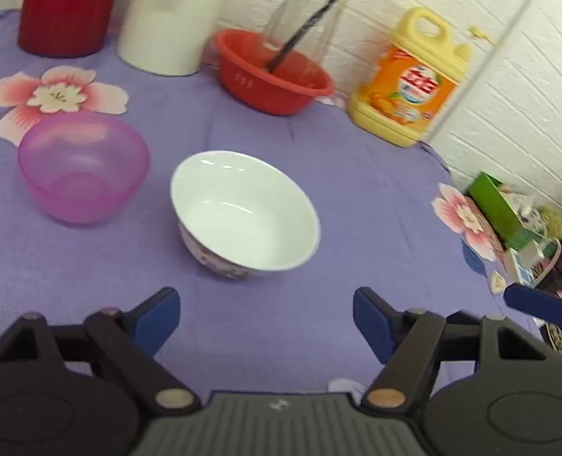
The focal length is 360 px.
nearer to lens (the surface at (457,145) / the surface at (326,36))	surface at (326,36)
the surface at (30,61) distance to camera (inches)	12.9
the surface at (202,36) range from camera (inches)	16.4
line length the surface at (457,145) to the surface at (288,339) (inches)	28.3
lens-to-surface at (288,339) distance (inches)	10.1
camera-nearest of the surface at (511,238) and the surface at (189,105)	surface at (189,105)
